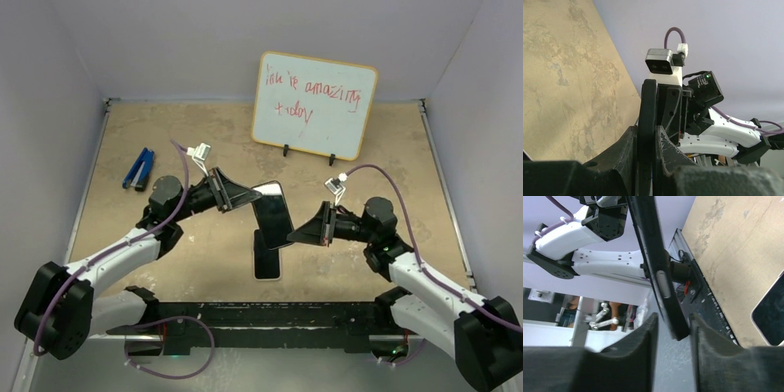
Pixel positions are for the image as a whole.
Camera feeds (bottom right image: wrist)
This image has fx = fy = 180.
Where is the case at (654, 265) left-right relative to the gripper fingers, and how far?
Left: 12 millimetres.
